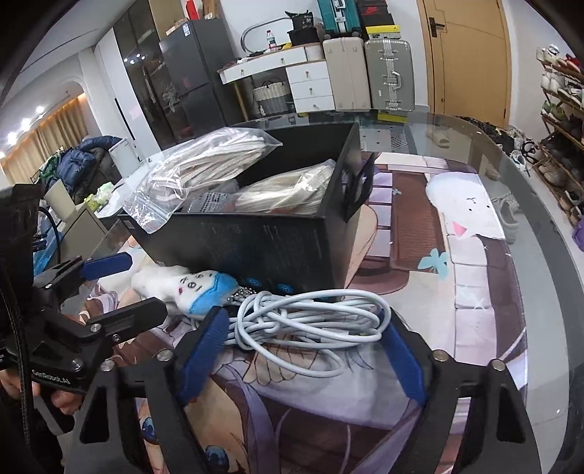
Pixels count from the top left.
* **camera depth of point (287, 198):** 12.7 cm.
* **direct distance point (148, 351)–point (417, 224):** 24.1 cm.
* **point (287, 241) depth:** 9.5 cm.
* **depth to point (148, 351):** 13.4 cm.
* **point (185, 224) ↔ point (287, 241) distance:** 6.1 cm.
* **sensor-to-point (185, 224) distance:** 11.1 cm.
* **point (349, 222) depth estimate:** 13.3 cm.
